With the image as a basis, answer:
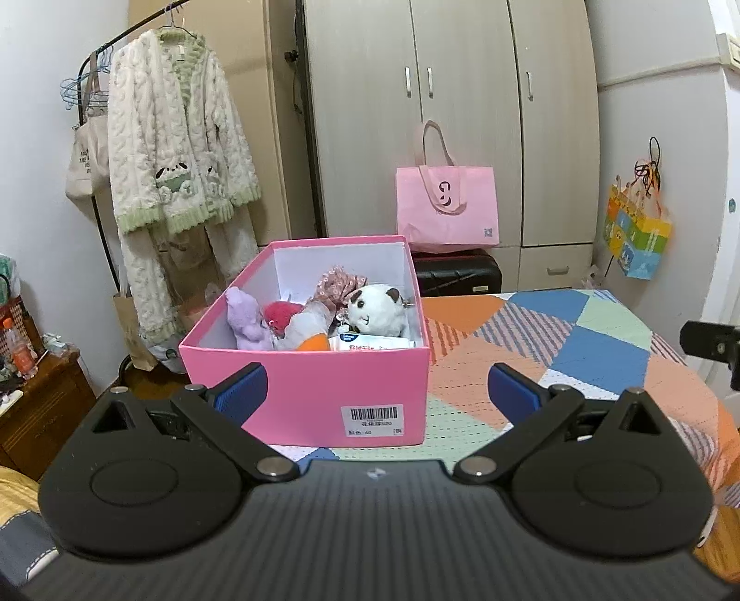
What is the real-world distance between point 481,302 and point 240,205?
2.895ft

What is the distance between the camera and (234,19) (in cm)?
95.5

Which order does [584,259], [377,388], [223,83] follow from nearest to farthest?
1. [377,388]
2. [223,83]
3. [584,259]

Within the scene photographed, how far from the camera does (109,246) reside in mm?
1168

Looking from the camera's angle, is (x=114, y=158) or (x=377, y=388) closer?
(x=377, y=388)

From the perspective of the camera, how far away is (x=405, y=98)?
1.006m

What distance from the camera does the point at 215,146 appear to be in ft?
3.291

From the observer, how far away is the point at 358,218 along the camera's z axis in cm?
117.0

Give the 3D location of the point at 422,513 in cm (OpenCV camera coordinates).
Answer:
(0.7, 3.5, 4.5)

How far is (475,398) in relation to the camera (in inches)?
13.32

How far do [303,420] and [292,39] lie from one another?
58.92 inches

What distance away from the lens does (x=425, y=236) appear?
1038mm

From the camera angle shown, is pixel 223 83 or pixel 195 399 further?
pixel 223 83

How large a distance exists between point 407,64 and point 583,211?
2.780 ft

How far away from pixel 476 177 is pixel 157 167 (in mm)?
949

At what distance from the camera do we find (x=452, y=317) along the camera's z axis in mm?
497

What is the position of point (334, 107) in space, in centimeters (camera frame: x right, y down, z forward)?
(-12.9, -58.6, 101.9)

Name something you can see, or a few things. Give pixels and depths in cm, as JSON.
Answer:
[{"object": "open pink cardboard box", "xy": [323, 397], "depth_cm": 26.1}, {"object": "red fluffy toy", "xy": [280, 315], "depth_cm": 45.5}, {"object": "lilac plush toy", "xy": [243, 318], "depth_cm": 33.2}]
